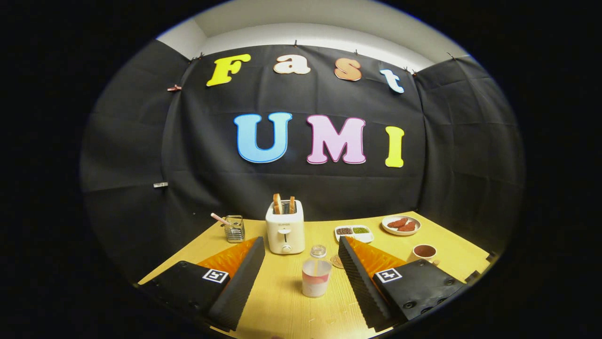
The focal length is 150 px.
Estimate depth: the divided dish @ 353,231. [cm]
58.5 cm
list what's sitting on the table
A white toaster, a wire-mesh holder, a clear-topped bottle, a divided dish, a plate of reddish-brown food and a cup.
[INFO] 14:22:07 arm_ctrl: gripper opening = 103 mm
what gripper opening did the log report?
103 mm
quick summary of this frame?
A fisheye view of a light wood table set with kitchen items between two orange and black gripper fingers, with colourful letters on a black cloth behind.
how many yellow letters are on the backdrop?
There are two yellow letters on the backdrop.
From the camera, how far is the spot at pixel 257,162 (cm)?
76.0 cm
